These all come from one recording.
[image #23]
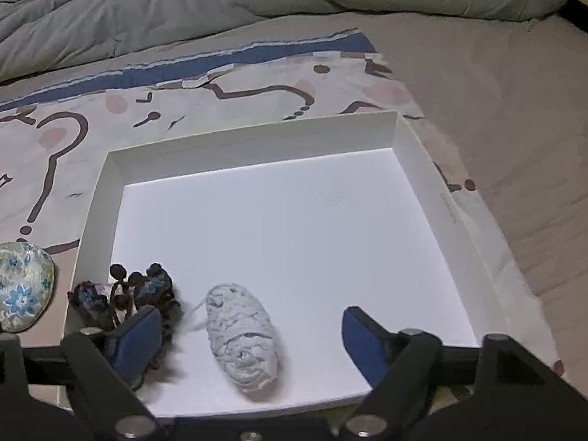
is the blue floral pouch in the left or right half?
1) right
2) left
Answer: 2) left
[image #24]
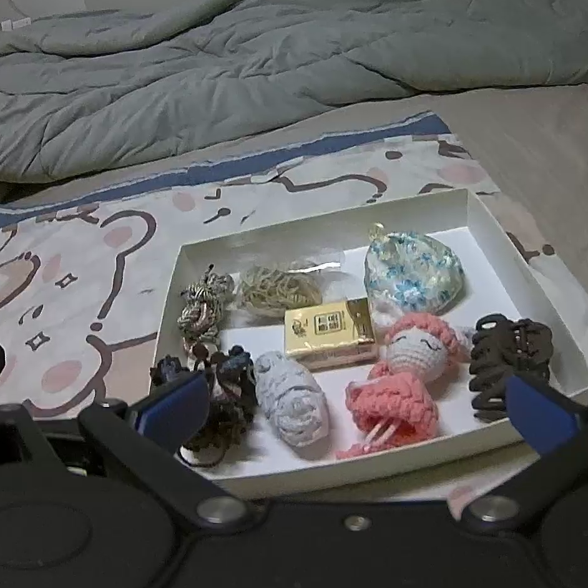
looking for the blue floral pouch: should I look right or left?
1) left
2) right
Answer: 2) right
